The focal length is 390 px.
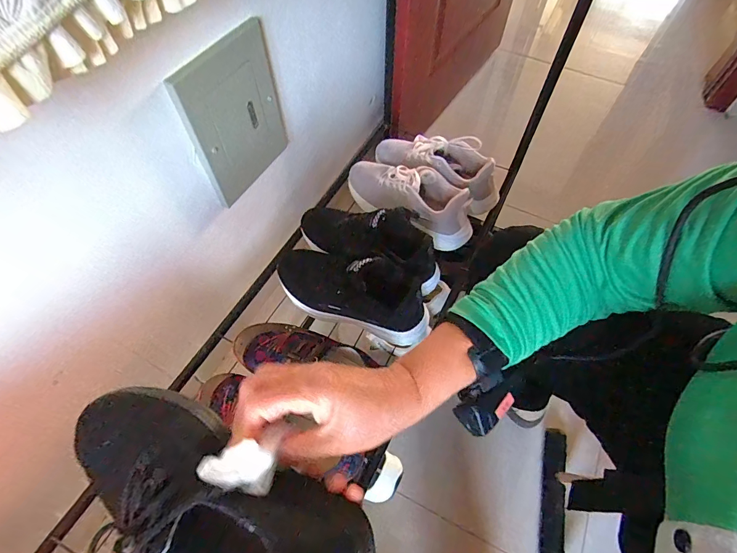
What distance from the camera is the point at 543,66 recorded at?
1.450m

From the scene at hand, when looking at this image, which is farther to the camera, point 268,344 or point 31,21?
point 268,344

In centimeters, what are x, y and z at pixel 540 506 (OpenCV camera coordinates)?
(32.1, 42.9, 70.7)

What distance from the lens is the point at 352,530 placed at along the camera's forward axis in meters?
0.276

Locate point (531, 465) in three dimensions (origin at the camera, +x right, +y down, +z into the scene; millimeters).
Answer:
(318, 367, 740)

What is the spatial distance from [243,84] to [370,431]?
1.776 feet

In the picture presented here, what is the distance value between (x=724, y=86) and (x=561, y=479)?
1348mm

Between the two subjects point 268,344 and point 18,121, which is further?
point 268,344

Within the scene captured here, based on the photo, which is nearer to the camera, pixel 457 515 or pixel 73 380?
pixel 73 380

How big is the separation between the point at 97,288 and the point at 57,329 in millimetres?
68

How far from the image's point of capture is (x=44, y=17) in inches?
10.38

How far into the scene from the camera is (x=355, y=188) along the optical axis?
2.356 feet

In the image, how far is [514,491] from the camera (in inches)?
28.58

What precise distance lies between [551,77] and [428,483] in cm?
74.5

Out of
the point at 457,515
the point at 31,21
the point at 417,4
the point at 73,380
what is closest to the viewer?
the point at 31,21

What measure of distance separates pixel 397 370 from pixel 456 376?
0.048 m

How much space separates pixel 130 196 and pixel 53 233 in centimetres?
9.8

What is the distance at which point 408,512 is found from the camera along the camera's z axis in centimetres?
70.7

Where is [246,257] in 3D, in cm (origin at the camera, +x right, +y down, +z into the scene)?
(-24.7, -3.8, 79.4)

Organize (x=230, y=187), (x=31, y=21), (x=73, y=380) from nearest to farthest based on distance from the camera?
(x=31, y=21) → (x=73, y=380) → (x=230, y=187)

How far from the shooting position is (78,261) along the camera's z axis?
0.521 m

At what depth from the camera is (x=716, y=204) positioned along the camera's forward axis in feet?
0.744

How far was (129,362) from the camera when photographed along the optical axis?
610 mm
